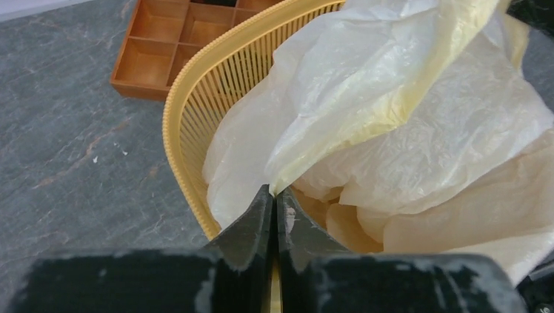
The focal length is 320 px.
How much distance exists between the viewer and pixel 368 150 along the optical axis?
0.735 ft

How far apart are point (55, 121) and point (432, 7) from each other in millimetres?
586

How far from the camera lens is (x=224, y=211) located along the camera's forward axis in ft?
0.615

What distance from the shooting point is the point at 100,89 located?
1.797 feet

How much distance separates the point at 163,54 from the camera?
55.6 cm

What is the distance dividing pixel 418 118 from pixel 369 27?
0.097m

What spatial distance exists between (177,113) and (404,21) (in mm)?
158

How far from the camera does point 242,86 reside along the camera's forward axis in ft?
0.906

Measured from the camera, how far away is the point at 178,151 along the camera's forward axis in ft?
0.717

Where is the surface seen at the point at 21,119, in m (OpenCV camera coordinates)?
(-0.425, -0.062, 0.528)

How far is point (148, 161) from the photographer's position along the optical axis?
0.514m

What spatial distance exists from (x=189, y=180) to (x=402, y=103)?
14.5 cm

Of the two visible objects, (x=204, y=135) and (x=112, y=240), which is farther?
(x=112, y=240)

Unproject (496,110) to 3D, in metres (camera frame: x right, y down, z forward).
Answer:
(0.146, -0.031, 0.210)

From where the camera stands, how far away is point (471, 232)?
0.720 feet

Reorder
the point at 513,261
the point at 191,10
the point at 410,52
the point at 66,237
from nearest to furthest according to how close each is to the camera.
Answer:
the point at 410,52 < the point at 513,261 < the point at 66,237 < the point at 191,10

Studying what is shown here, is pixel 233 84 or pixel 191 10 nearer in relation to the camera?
pixel 233 84

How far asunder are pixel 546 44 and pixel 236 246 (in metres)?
0.784

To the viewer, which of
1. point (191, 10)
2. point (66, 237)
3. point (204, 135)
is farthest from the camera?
point (191, 10)

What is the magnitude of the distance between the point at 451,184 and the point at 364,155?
0.193 ft

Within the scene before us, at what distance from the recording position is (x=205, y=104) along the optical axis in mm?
255

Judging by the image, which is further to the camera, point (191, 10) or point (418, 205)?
point (191, 10)

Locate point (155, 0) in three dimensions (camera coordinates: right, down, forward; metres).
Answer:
(-0.212, -0.272, 0.551)
